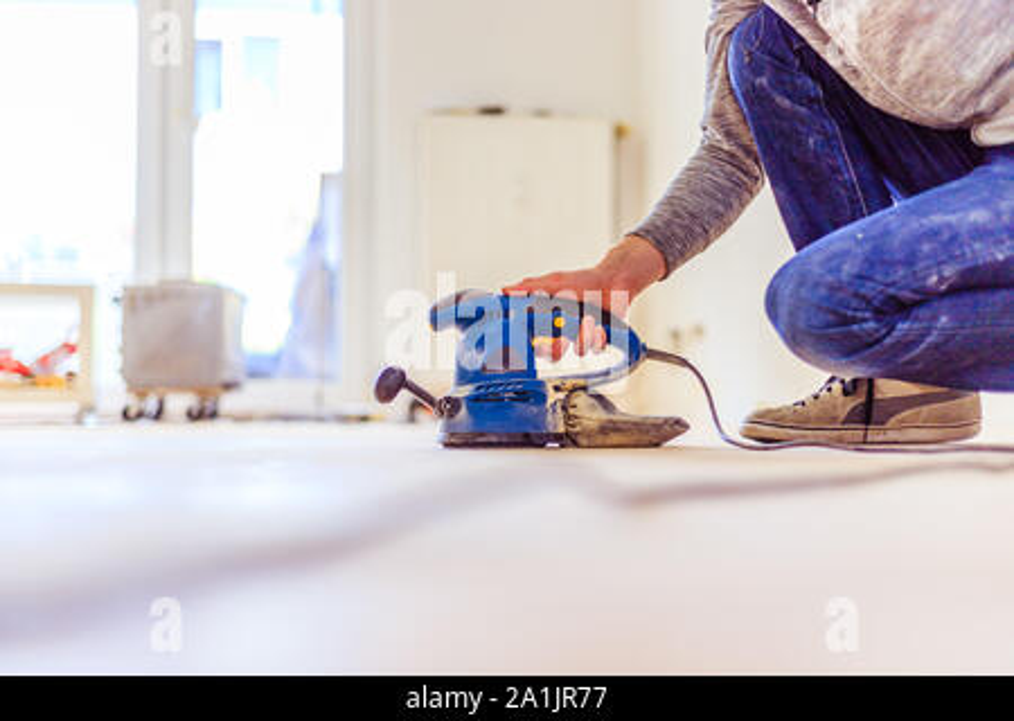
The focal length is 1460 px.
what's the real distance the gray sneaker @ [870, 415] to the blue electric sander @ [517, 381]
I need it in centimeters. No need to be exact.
Close to 48cm.
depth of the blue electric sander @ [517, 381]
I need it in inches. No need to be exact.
69in from the camera.
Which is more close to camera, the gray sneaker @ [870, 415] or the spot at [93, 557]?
The spot at [93, 557] is the nearer one.
